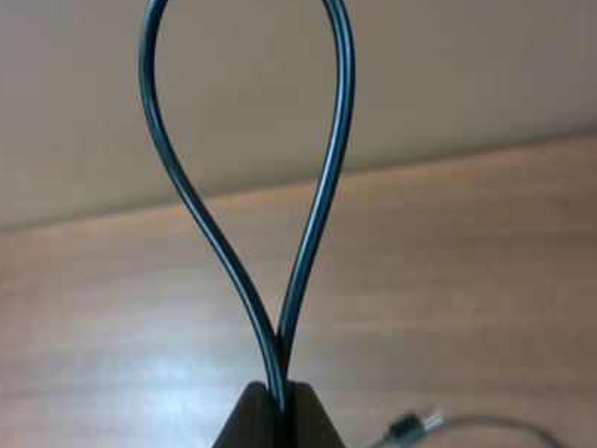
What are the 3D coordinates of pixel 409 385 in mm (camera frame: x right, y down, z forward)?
(93, 136, 403)

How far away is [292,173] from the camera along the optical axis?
21.86 inches

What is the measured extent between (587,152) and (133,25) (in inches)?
16.32

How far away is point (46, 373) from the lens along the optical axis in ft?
1.825

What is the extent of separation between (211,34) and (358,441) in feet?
1.177

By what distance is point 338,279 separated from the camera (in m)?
0.474

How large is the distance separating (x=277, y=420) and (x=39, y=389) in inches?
22.75

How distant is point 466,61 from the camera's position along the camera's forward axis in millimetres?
402

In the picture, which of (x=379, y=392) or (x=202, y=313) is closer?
(x=379, y=392)

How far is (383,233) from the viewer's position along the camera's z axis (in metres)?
0.481

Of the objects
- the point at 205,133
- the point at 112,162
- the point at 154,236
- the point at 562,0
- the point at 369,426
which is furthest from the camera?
the point at 154,236

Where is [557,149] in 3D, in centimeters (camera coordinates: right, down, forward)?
(24.3, -7.0, 45.6)

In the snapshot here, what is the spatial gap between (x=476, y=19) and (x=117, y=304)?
0.478 meters

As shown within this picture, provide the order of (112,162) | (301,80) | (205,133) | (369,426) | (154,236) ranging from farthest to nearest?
1. (154,236)
2. (112,162)
3. (205,133)
4. (301,80)
5. (369,426)

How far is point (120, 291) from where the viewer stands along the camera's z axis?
57.6 centimetres

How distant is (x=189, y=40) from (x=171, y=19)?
0.073 ft

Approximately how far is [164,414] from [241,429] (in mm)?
451

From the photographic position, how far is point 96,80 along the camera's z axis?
44.4 centimetres

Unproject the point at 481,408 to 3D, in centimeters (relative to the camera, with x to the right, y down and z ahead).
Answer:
(14.2, 14.4, 37.5)

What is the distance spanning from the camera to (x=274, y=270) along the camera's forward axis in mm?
507

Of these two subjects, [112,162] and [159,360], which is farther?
[112,162]

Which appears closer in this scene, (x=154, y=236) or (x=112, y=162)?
(x=112, y=162)

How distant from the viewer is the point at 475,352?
1.300 feet
